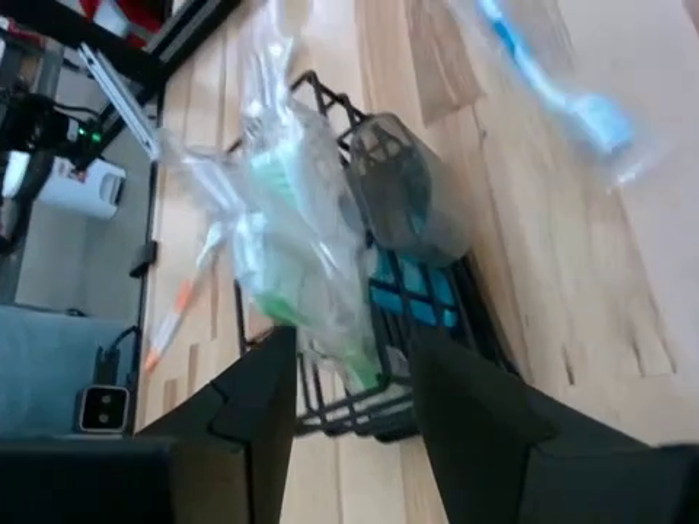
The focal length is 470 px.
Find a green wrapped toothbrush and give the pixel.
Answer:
(307,239)

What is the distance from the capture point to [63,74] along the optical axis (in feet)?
10.115

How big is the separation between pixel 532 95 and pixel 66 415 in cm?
49.4

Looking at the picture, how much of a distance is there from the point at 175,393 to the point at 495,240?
0.317 meters

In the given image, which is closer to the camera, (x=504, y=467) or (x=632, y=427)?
(x=504, y=467)

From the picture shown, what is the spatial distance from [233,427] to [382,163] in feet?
0.452

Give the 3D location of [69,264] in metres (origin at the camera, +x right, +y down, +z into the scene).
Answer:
(-1.965, 0.015, 3.137)

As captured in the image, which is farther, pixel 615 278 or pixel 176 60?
pixel 176 60

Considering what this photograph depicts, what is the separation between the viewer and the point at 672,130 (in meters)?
0.210

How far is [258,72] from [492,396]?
0.454 metres

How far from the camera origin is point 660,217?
20.5 cm

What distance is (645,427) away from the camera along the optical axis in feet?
0.623

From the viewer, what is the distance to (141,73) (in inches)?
23.55

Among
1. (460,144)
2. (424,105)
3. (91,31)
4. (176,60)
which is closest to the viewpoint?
(460,144)

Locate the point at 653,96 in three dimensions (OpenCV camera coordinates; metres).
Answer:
(0.132, -0.072, 0.218)

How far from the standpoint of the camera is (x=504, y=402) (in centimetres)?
7.1

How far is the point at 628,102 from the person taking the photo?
0.224 metres

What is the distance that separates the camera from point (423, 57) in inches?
12.44
